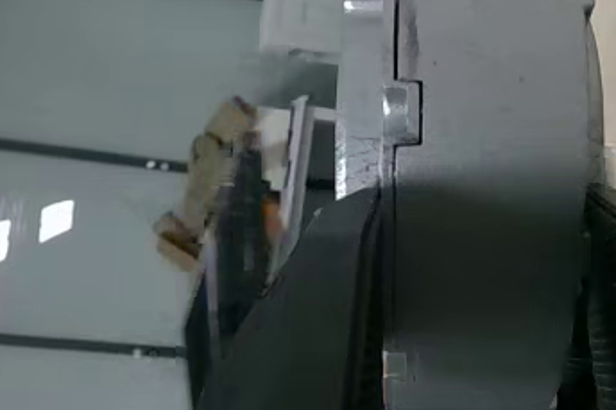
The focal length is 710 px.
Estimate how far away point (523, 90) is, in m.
0.090
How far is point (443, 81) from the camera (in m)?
0.092
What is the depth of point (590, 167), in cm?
8.9
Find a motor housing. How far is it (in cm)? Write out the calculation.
Pixel: (480, 149)
Edges: (337, 150), (600, 150)
Size in pixels = 600 - 337 = 263 px
Actual size ≈ 3.6 cm
Distance from the camera = focal length · actual size / size in pixels = 710 · 3.6 / 263 = 9.7 cm
